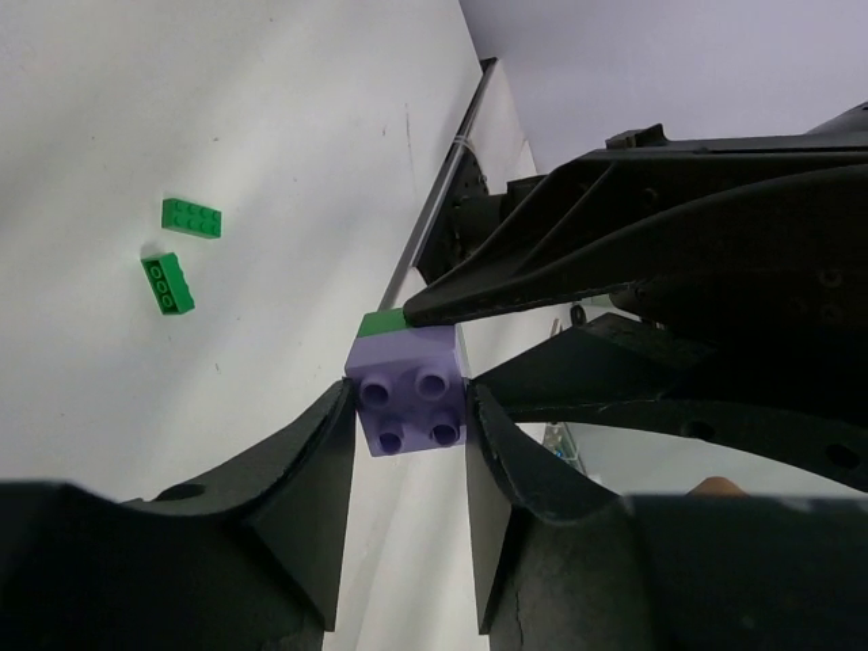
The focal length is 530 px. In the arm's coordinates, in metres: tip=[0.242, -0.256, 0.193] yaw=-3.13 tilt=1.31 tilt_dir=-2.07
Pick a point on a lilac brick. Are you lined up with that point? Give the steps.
Lilac brick: pixel (408, 393)
Where the gripper would land if lowered straight down: (411, 391)
Gap right in the picture ≈ -0.002 m
Gap up in the picture ≈ 0.000 m
Picture right, in the arm's axes = (cos(yaw), sin(yaw)) = (cos(-3.13), sin(-3.13)) = (-1.000, -0.012)
Picture up, in the arm's axes = (-sin(yaw), cos(yaw)) = (0.012, -1.000)
Move = gap right × picture right + gap up × picture up = -0.002 × (-1.000, -0.012) + 0.000 × (0.012, -1.000) = (0.002, 0.000) m
Goal = tip + move = (0.242, -0.256) + (0.002, 0.000) = (0.244, -0.256) m
Length of the move = √(0.002² + 0.000²) = 0.002 m
Lined up (within 0.02 m)? 0.002 < 0.02, so yes
